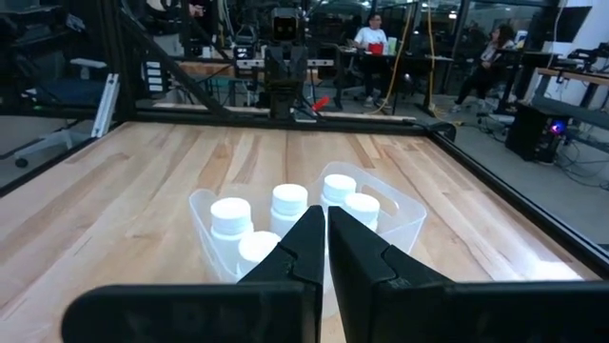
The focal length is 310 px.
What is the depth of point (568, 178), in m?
2.86
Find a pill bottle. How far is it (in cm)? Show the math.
Location: (363, 206)
Endpoints: (348, 196), (377, 217)
Size in pixels = √((377 − 348)² + (217 − 196)²) = 36 px
True size ≈ 3.6 cm
Distance = focal length × true size / size in pixels = 310 × 3.6 / 36 = 31.0 cm
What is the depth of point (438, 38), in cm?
398.1
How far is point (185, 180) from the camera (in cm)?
48.8
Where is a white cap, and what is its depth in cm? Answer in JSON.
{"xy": [231, 209], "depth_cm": 27.8}
